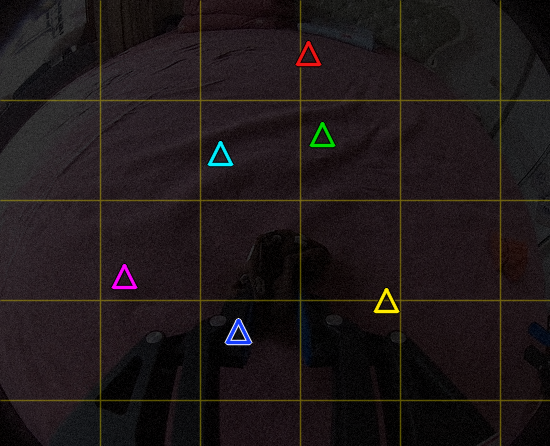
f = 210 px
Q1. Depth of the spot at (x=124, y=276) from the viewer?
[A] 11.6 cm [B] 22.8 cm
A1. [A] 11.6 cm

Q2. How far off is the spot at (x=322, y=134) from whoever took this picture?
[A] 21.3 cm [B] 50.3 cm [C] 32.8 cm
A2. [A] 21.3 cm

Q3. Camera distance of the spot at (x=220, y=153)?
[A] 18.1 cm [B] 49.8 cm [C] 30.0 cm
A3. [A] 18.1 cm

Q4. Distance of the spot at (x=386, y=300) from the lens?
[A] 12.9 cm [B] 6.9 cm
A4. [A] 12.9 cm

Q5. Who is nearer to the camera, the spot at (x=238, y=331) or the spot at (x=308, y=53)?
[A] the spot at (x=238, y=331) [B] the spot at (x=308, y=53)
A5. [A] the spot at (x=238, y=331)

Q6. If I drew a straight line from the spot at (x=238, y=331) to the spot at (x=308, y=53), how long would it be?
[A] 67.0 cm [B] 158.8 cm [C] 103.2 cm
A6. [A] 67.0 cm

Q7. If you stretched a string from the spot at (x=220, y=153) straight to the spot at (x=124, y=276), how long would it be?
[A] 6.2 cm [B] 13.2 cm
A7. [B] 13.2 cm

